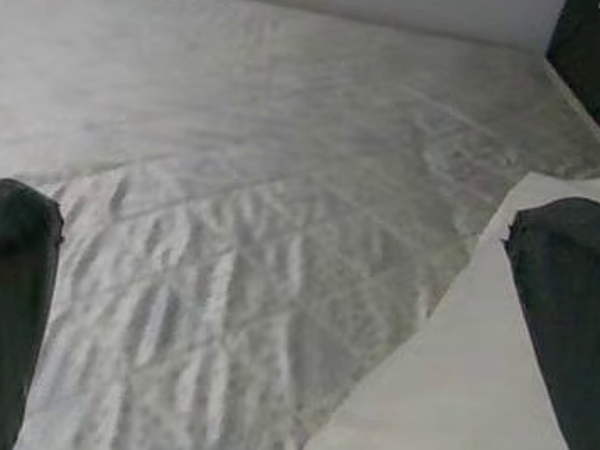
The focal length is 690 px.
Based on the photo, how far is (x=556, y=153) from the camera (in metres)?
1.064

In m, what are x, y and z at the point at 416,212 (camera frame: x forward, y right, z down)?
(0.854, 0.139, -0.016)

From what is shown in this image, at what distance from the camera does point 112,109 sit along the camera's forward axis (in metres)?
0.903

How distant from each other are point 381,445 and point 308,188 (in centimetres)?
45.3

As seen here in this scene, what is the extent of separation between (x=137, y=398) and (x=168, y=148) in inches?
15.34

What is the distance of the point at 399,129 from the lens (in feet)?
3.370

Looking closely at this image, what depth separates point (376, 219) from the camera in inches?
32.47

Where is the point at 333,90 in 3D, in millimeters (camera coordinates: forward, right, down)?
(1095, 52, -214)

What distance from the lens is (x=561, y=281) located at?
94 millimetres

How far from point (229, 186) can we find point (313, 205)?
10.2cm

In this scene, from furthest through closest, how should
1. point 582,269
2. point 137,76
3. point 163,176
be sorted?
point 137,76 > point 163,176 > point 582,269

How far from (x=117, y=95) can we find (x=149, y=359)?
0.481m

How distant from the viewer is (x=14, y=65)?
3.119 ft

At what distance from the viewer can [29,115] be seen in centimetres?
84.9

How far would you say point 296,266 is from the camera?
722mm

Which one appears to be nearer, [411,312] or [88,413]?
[88,413]

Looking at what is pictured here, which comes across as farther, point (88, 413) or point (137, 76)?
point (137, 76)

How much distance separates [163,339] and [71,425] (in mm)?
114

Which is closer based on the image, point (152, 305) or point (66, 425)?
point (66, 425)

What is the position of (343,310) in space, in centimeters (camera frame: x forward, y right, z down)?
(68.3, 4.1, 8.3)

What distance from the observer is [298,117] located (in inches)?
39.12

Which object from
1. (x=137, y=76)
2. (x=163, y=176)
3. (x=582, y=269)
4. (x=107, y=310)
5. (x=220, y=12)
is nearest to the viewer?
(x=582, y=269)

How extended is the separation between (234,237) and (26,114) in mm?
342
